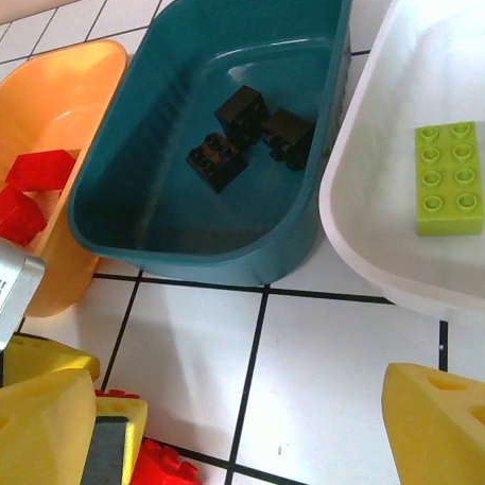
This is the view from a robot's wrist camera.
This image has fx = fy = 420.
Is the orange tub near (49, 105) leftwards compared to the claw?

yep

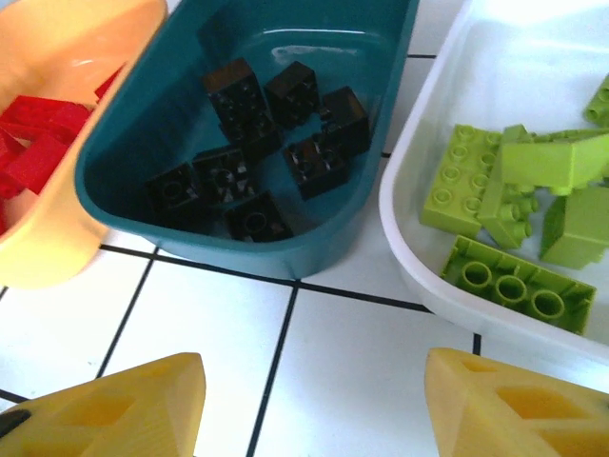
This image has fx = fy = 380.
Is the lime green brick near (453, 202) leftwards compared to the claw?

nope

